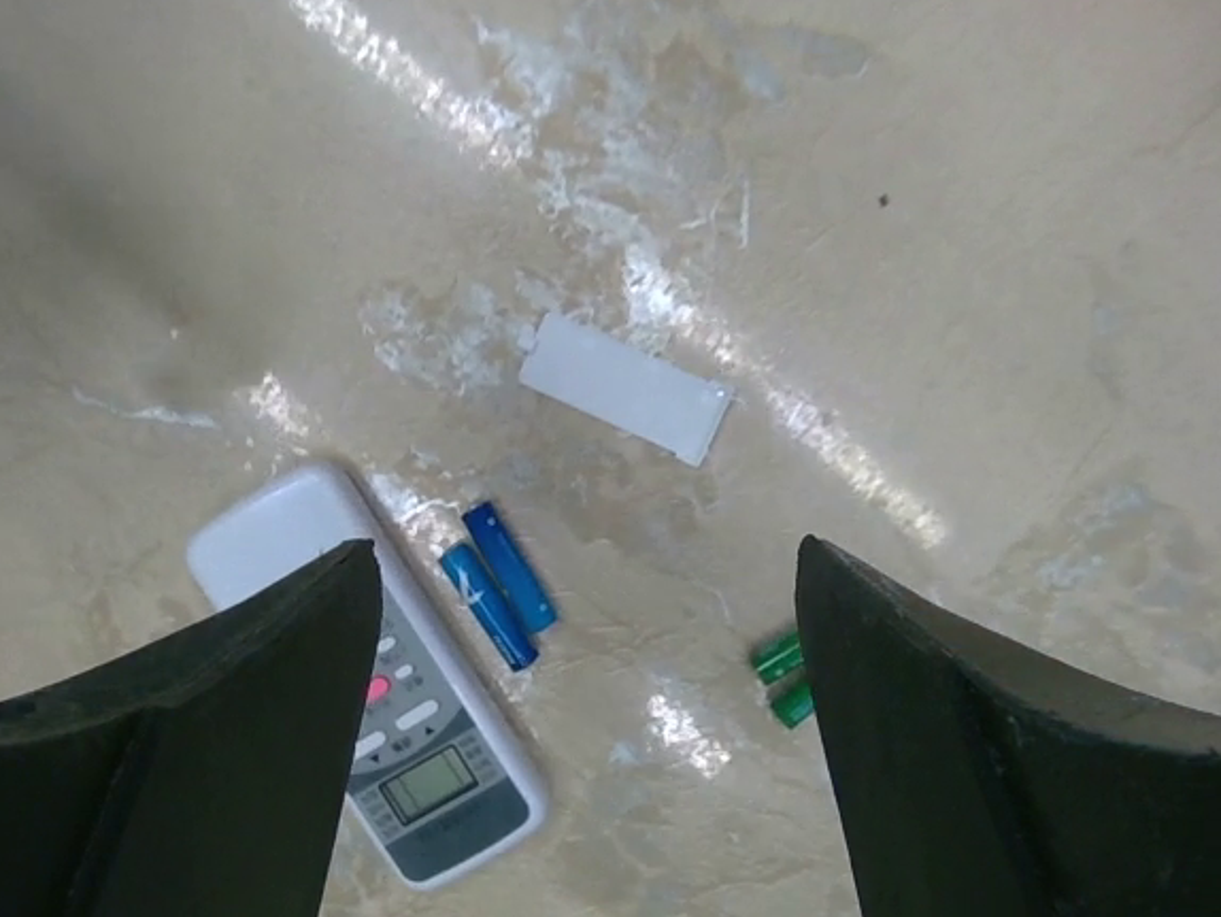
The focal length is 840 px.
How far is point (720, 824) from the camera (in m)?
0.27
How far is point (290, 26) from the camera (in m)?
0.24
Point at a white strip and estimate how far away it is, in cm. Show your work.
Location: (613, 381)
Endpoints: (534, 345), (715, 429)
Size in pixels = √((715 - 534)² + (429 - 345)²) = 200 px
Actual size ≈ 6.1 cm
Distance from the camera = focal length · actual size / size in pixels = 840 · 6.1 / 200 = 25.6 cm
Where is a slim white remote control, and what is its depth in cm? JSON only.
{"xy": [443, 786], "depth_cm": 25.4}
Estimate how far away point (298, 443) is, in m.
0.26
